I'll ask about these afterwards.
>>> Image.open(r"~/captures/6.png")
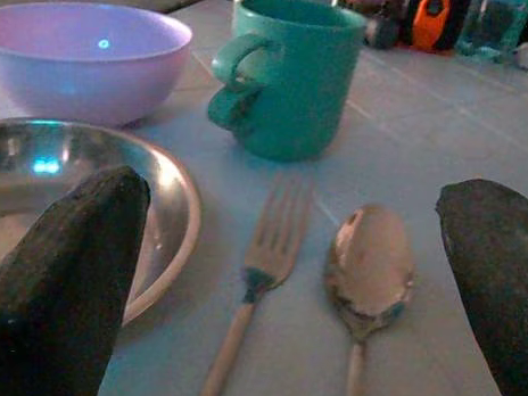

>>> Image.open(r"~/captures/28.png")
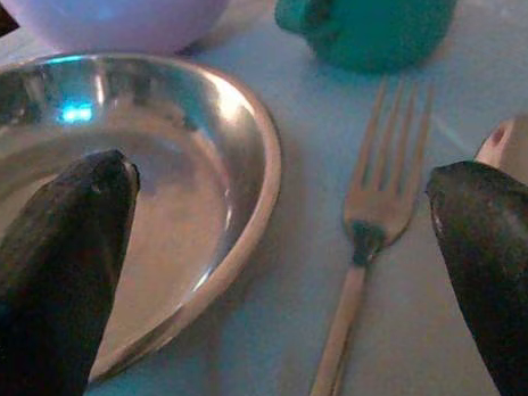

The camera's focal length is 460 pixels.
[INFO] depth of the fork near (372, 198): 15.6 cm
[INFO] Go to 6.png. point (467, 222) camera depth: 9.0 cm
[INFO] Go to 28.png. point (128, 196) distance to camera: 9.0 cm
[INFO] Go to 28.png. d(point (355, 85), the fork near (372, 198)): 8.2 cm
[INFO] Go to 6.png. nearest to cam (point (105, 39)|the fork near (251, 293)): The fork near (251, 293)
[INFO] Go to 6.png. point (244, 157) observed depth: 29.4 cm
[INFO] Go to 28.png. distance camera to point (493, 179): 8.4 cm
